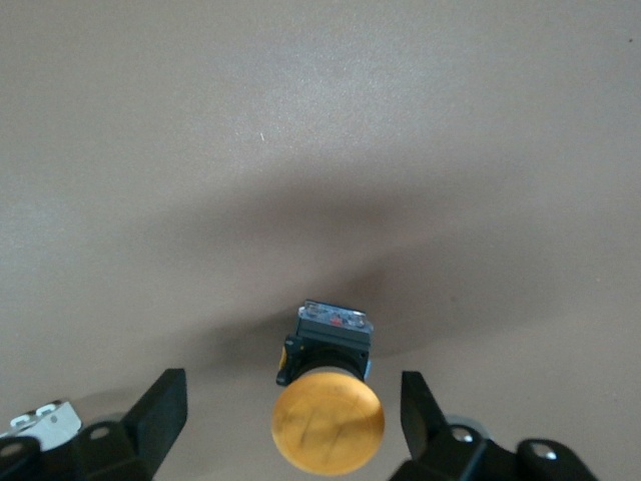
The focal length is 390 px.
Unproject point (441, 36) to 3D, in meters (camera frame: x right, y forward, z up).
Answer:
(0.053, 0.174, 0.093)

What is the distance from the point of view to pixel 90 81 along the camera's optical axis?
18.2cm

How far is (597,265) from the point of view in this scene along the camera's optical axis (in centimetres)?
19.4

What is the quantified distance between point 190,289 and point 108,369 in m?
0.068

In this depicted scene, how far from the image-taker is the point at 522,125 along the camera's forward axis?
0.181 m

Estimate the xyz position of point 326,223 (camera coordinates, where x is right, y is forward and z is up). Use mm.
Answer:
(1, 193, 9)

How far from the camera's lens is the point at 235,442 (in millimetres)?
220

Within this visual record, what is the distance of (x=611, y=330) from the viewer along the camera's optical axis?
0.201m

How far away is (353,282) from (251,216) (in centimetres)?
6.1

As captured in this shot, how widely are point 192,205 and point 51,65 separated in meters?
0.091

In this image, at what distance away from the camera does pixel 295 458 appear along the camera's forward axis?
0.130 metres

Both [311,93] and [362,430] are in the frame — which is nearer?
[362,430]

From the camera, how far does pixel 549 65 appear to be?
0.575ft

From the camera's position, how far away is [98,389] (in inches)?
8.46

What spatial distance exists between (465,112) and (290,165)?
86 millimetres

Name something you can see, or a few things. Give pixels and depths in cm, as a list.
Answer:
- yellow button (328, 426): 12.7 cm

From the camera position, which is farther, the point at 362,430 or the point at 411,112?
the point at 411,112

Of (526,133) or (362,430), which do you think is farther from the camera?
(526,133)
